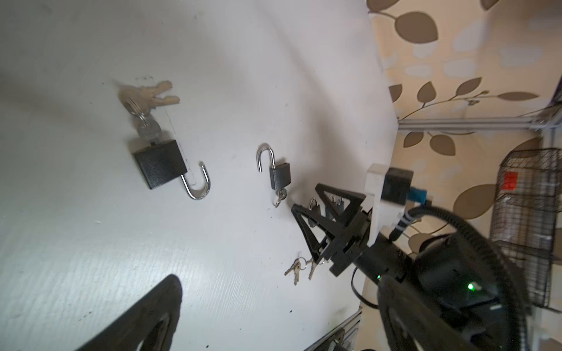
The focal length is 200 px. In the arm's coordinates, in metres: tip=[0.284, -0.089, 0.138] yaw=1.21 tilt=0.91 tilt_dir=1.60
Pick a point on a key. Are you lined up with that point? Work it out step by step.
Key: pixel (295, 268)
Going straight down, the gripper lands at: (167, 220)
Error right in the picture ~ 0.196 m
Error up in the picture ~ -0.142 m
Picture right, in the arm's axes = (cos(yaw), sin(yaw)) = (cos(1.21), sin(1.21)) = (0.353, 0.936)
Picture up, in the arm's axes = (-sin(yaw), cos(yaw)) = (-0.936, 0.353)
Move = error right * picture right + error up * picture up = 0.196 * (0.353, 0.936) + (-0.142) * (-0.936, 0.353) = (0.202, 0.133) m
Target = tip + move = (0.284, -0.089) + (0.202, 0.133) = (0.486, 0.044) m
Distance to move = sqrt(0.202**2 + 0.133**2) = 0.242 m
Lined up (within 0.02 m)? 0.242 >= 0.02, so no
